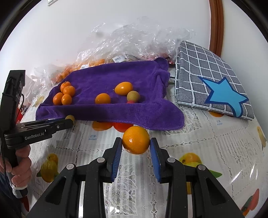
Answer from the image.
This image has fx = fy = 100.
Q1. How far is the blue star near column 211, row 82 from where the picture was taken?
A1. 0.218 metres

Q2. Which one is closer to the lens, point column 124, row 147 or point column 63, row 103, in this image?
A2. point column 124, row 147

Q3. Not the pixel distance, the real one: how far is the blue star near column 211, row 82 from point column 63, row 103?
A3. 0.402 metres

